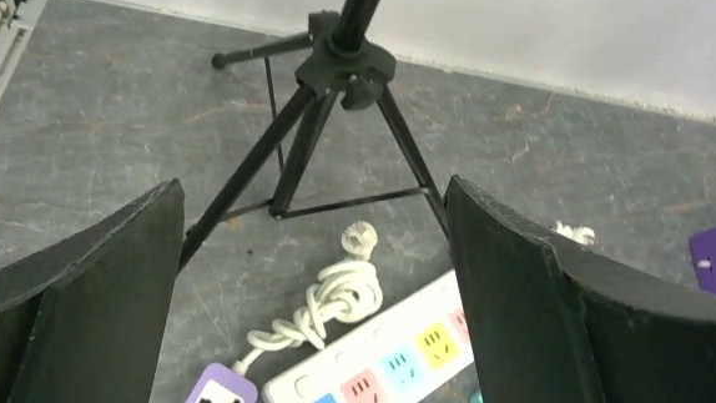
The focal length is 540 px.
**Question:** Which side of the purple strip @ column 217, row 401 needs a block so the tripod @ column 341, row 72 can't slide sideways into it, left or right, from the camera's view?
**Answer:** Right.

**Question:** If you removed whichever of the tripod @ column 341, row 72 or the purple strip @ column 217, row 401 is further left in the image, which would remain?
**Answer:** The tripod.

